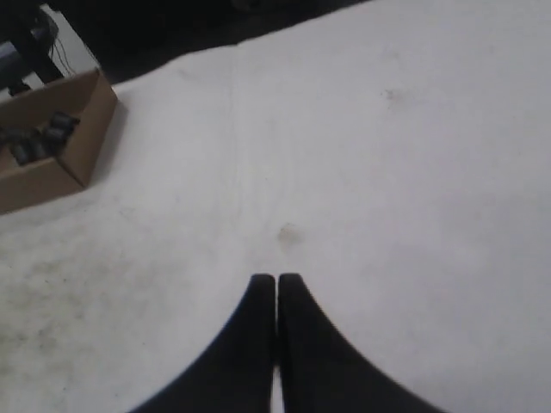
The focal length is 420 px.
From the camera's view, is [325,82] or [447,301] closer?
[447,301]

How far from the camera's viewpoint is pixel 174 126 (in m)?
0.414

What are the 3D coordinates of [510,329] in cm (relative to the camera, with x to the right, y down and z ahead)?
(11.1, 6.8, 20.2)

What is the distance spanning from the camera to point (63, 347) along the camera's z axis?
27.2cm

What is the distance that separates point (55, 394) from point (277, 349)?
0.212 meters

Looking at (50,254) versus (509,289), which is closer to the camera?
(509,289)

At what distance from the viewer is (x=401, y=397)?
0.064 metres

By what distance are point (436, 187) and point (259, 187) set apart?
0.412 ft

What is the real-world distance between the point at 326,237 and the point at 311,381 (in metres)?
0.204

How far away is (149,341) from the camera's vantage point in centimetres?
25.7

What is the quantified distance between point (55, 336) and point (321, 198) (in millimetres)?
200

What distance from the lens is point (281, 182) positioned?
1.041 ft

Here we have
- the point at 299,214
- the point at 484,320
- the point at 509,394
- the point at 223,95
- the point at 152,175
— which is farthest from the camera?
the point at 223,95

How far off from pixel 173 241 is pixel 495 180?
0.220 m

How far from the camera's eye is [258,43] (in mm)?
480

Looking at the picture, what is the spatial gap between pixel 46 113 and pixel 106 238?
26.0 cm

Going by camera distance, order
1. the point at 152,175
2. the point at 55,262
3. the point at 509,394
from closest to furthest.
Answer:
1. the point at 509,394
2. the point at 55,262
3. the point at 152,175

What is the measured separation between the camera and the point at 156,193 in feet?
1.155

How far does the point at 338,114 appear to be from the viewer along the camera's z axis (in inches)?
13.85

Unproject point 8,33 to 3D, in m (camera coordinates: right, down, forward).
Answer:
(-0.802, -0.460, 1.265)

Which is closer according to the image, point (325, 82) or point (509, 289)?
point (509, 289)

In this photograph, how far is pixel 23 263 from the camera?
1.114 ft

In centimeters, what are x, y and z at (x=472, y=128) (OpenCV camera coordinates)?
(13.7, -4.1, 29.7)
